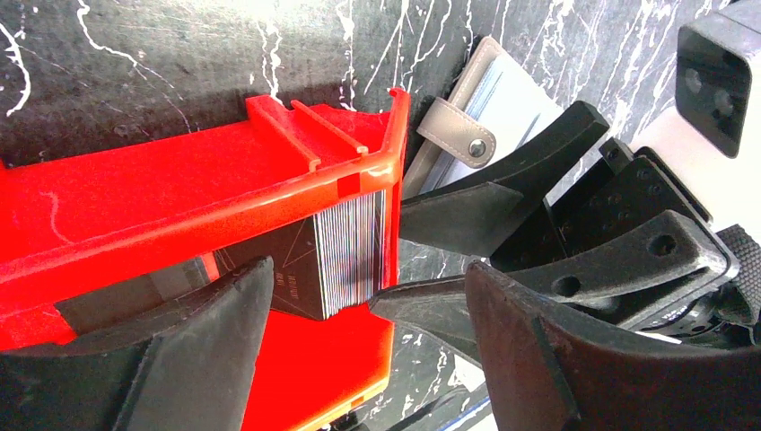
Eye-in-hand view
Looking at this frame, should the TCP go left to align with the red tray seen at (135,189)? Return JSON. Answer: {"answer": true}
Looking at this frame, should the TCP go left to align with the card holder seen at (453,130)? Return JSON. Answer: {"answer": false}
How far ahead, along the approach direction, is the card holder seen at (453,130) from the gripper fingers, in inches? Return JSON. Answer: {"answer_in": 3}
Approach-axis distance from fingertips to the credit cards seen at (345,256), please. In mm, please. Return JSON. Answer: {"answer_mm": 9}
